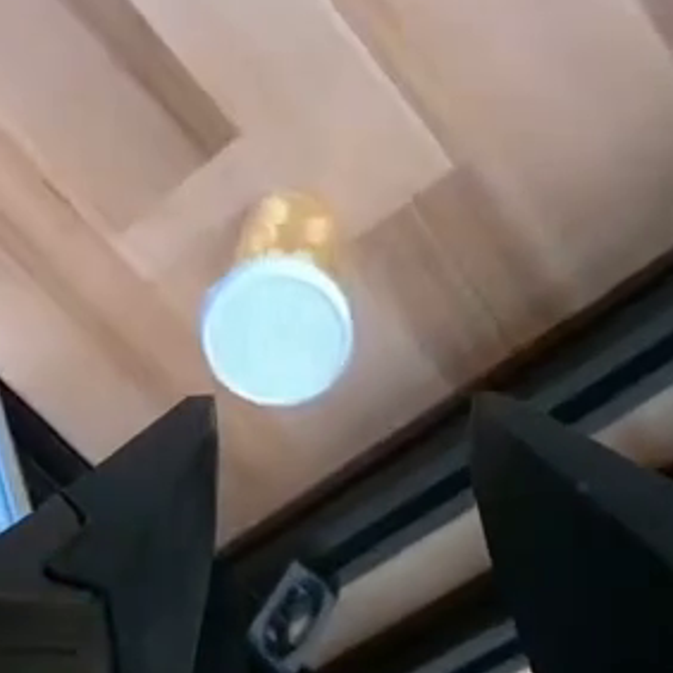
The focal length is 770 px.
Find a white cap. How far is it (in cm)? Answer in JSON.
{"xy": [275, 328], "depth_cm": 14.0}
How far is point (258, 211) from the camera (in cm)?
18.7
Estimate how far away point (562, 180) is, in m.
0.184
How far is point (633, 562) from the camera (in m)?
0.066
